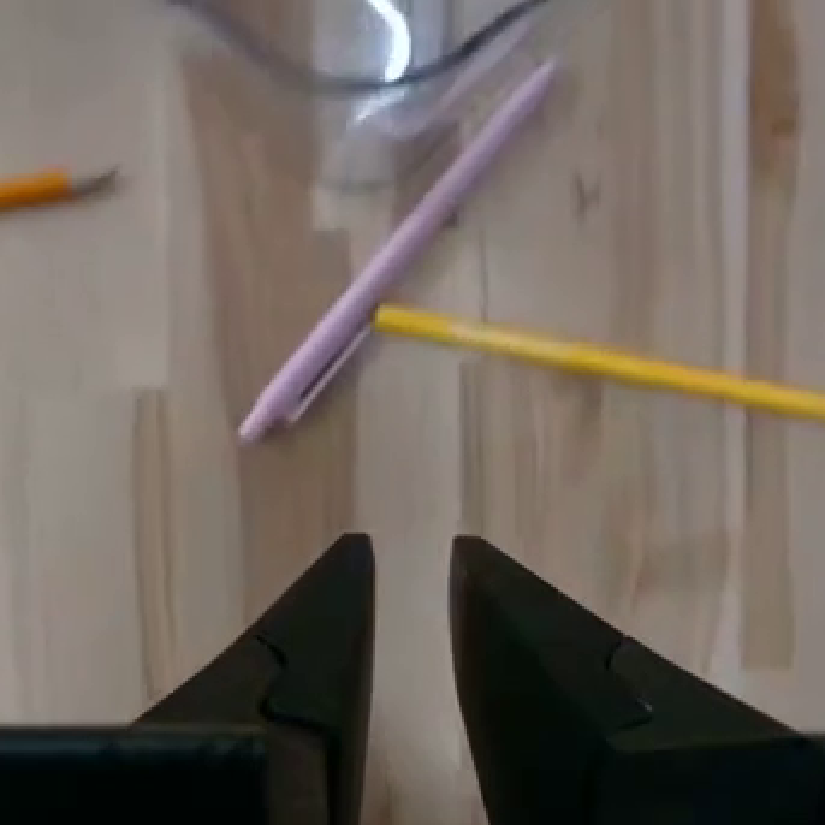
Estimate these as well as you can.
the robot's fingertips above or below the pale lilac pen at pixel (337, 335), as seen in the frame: below
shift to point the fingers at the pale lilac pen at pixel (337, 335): 1.5 cm to the left, 0.5 cm up
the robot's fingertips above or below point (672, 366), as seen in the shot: below
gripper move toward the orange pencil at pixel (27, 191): 10.8 cm to the left, 4.6 cm up, 14.8 cm forward
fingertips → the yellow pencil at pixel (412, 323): 13.7 cm
